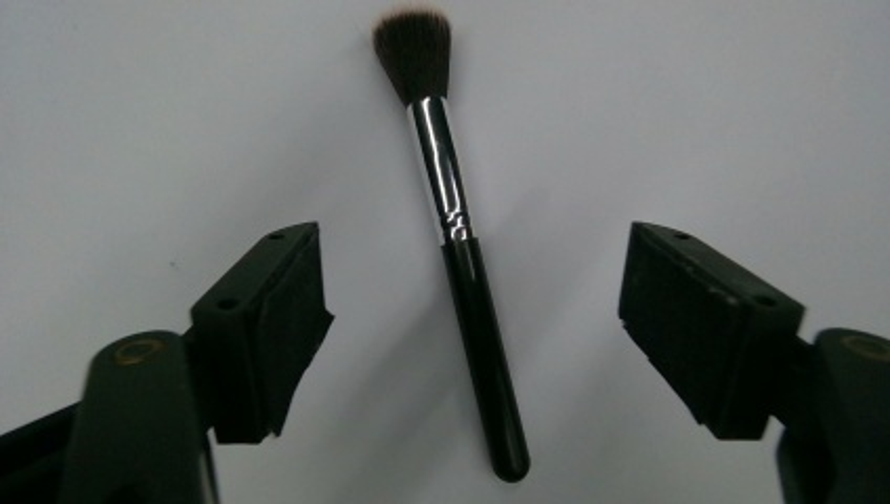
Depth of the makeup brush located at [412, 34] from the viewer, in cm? About 14.0 centimetres.
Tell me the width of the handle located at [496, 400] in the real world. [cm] It measures about 1.2 centimetres.
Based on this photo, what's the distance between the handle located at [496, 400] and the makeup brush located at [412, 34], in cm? Approximately 11.5 centimetres.
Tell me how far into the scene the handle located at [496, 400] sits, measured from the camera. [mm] Somewhere near 138 millimetres.
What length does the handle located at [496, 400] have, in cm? I make the handle located at [496, 400] about 7.4 centimetres.
